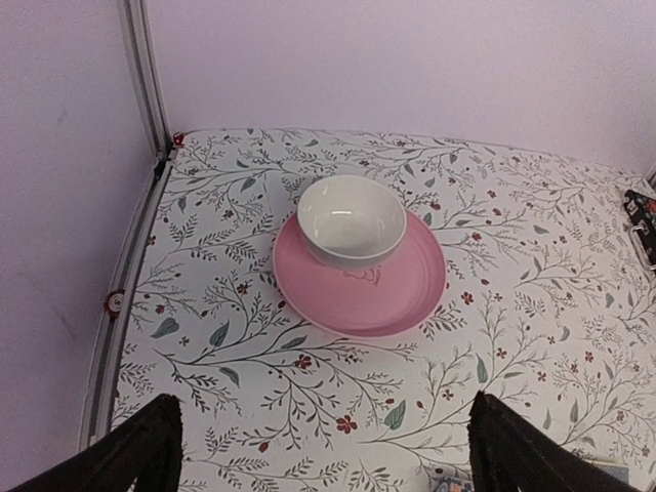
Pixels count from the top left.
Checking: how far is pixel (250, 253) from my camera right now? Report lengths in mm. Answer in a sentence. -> The depth is 408 millimeters.
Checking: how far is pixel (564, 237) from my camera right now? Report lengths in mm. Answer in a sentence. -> The depth is 476 millimeters.
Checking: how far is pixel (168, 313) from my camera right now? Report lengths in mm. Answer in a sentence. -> The depth is 351 millimeters.
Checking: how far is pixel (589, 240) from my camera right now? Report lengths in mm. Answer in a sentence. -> The depth is 480 millimeters.
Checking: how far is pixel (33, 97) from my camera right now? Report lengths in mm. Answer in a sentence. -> The depth is 223 millimeters.
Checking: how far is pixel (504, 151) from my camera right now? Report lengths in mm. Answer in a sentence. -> The depth is 600 millimeters.
